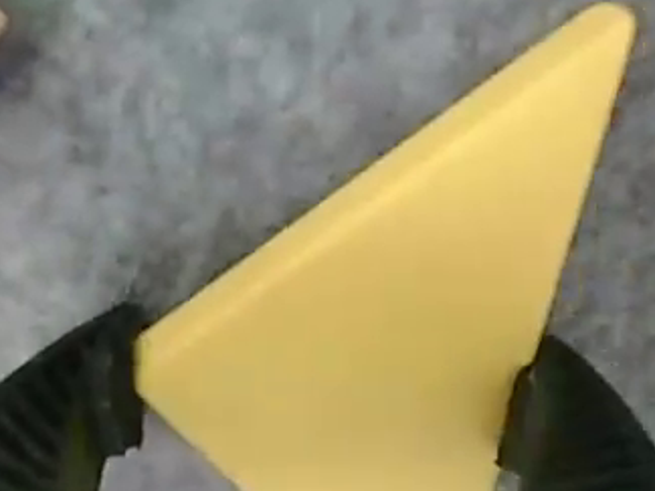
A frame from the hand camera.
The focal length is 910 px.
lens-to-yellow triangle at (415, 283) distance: 111 mm
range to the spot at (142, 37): 102 mm
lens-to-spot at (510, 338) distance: 116 mm
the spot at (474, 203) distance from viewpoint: 107 mm
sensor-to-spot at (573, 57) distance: 104 mm
